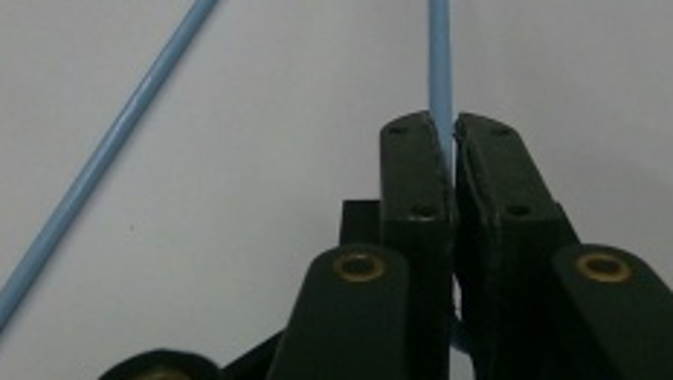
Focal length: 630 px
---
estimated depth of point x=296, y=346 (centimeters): 6.0
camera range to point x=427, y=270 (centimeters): 7.6
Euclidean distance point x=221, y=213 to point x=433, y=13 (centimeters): 7.4
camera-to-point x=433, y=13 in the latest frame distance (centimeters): 16.1
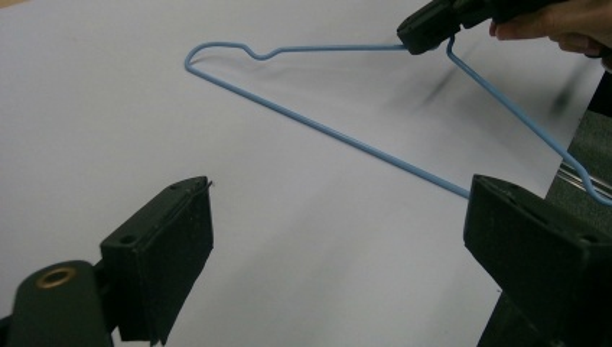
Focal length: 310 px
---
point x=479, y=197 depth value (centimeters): 8.7
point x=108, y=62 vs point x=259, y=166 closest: point x=259, y=166
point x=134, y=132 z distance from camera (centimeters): 23.4
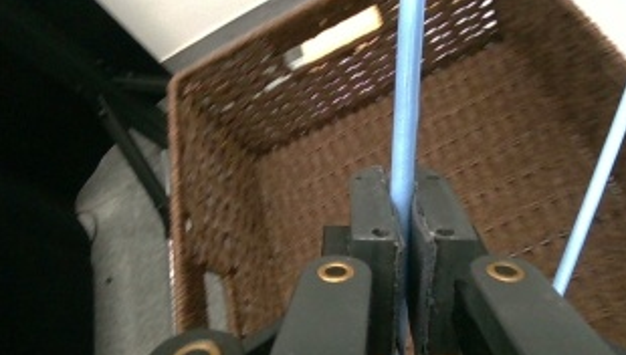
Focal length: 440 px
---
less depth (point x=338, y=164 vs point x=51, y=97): point x=338, y=164
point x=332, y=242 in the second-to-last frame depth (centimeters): 19.2
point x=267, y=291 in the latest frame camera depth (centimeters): 33.6
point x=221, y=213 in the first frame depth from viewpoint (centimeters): 15.4
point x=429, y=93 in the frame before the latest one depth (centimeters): 28.6
